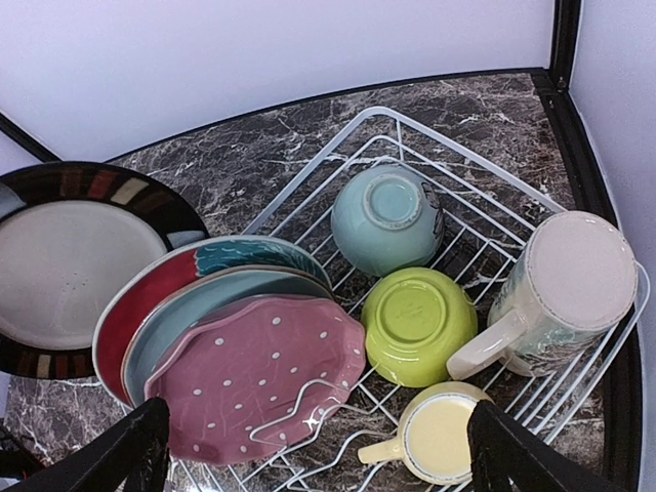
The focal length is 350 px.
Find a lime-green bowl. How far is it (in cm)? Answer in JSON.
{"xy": [418, 326], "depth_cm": 27.2}
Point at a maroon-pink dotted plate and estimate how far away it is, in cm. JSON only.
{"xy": [256, 380], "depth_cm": 25.8}
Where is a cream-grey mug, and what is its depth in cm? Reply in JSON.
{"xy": [565, 286], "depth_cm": 15.9}
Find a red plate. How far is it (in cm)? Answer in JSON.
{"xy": [133, 306], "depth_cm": 20.5}
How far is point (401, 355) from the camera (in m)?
0.27
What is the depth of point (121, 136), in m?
0.71
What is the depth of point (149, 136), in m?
0.70
